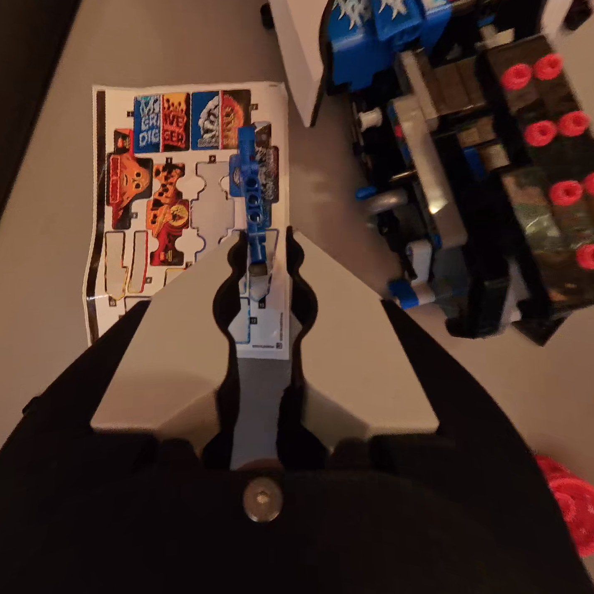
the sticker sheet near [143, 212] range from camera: 0.171 m
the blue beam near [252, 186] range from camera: 0.145 m
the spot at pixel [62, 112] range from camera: 0.168 m
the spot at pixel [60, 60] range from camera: 0.167 m
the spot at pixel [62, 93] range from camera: 0.167 m
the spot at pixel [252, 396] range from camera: 0.175 m
